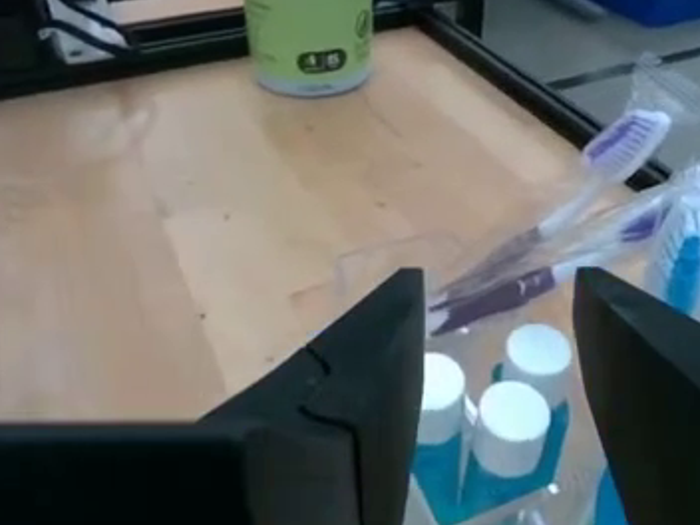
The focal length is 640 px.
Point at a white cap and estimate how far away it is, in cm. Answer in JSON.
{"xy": [510, 434], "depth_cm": 19.3}
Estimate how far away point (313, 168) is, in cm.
46.1
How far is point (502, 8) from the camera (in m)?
3.020
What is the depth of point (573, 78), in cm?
246.8
